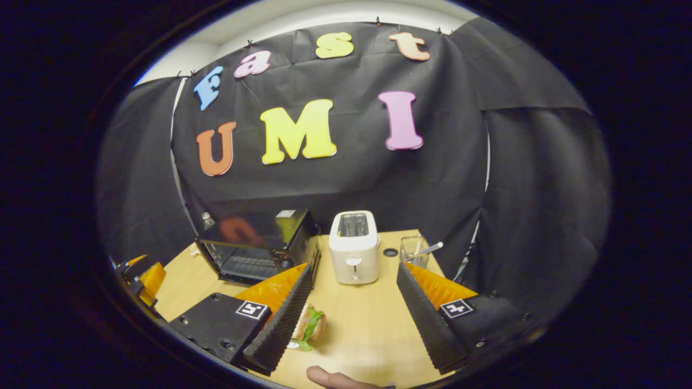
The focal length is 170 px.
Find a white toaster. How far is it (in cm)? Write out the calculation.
Location: (354, 239)
Opposite edges: (330, 247), (377, 247)
Size in pixels = 377 - 330 = 47 px
Real size: about 12.1 cm
Depth = focal length * real size / size in pixels = 170 * 12.1 / 47 = 43.8 cm
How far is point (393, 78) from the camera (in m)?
0.595
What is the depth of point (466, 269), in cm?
78.7
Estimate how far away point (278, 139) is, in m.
0.735
